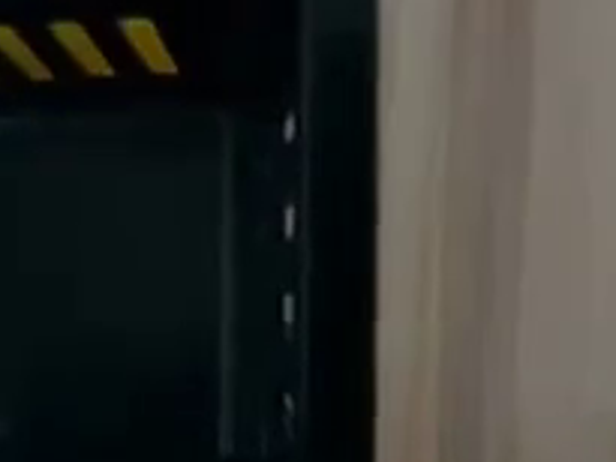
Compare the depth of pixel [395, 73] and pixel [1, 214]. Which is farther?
Pixel [395, 73].

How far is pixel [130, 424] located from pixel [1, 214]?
~5.5 centimeters.

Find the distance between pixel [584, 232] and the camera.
~33.9 centimeters.

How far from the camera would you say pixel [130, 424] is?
~20.8 centimeters.

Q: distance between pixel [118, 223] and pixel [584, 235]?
~18.3 centimeters.

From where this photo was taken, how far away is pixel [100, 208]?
~21.1 centimeters.

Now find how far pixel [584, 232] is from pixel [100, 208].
~18.6 centimeters.

